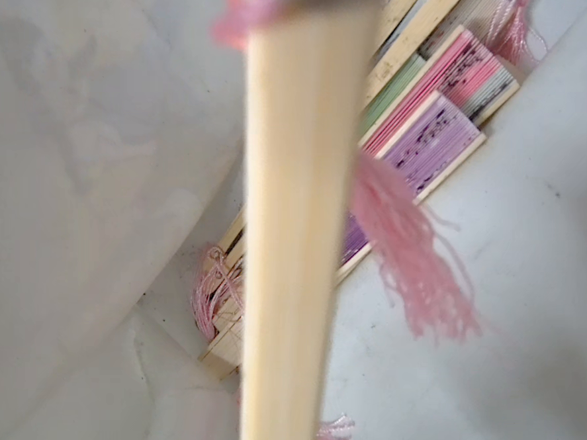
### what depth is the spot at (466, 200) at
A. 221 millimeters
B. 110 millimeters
A.

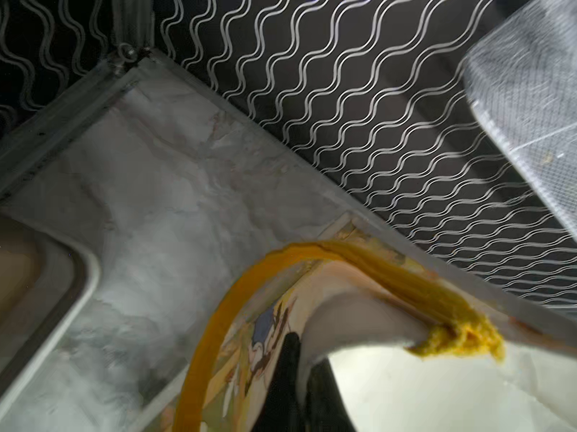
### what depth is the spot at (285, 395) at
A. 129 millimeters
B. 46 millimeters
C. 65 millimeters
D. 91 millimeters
C.

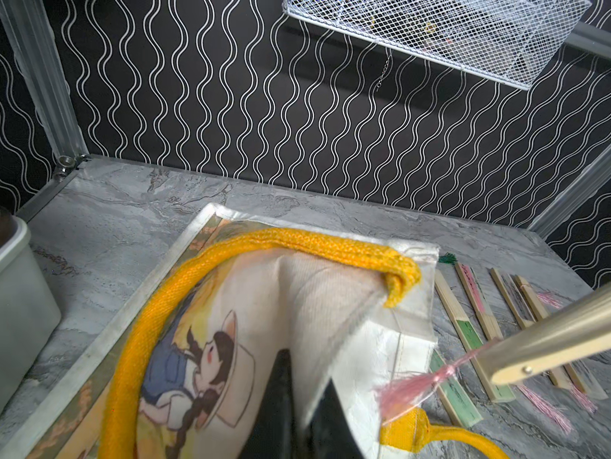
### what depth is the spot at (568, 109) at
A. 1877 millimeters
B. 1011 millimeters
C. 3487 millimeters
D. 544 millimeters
D.

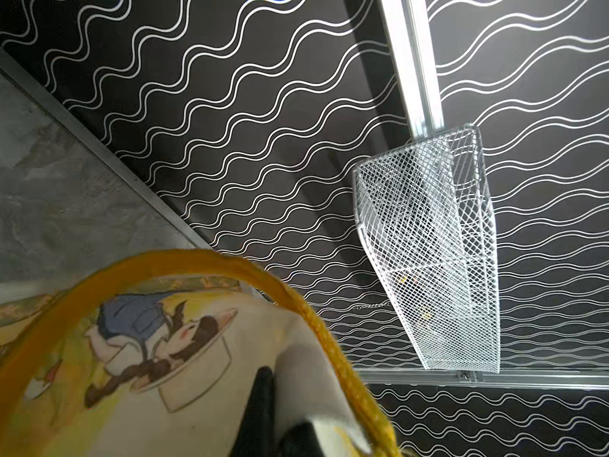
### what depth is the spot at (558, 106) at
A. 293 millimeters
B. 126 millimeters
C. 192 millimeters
A.

